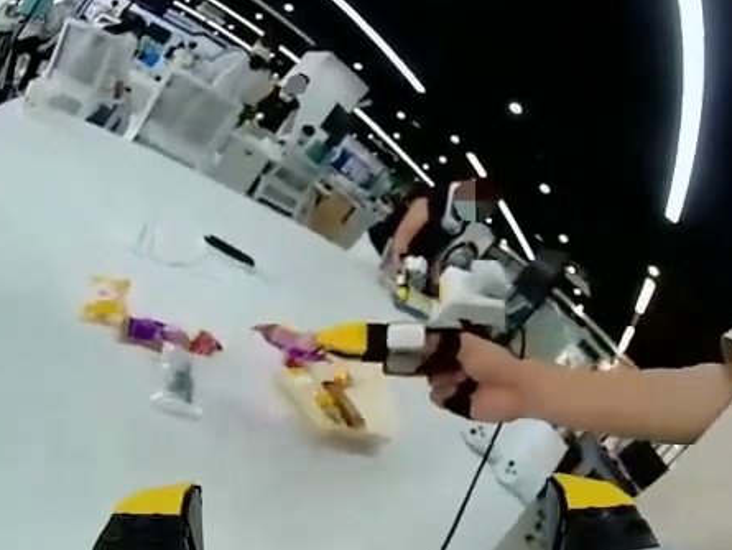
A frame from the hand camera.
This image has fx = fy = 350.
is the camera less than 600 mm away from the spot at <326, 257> No.
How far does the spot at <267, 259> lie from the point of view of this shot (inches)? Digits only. 31.6
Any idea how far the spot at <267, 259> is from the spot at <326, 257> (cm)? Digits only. 40.9
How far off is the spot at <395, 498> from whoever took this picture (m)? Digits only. 0.390
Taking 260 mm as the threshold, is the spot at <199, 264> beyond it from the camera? Yes.
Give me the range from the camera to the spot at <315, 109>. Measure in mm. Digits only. 4381
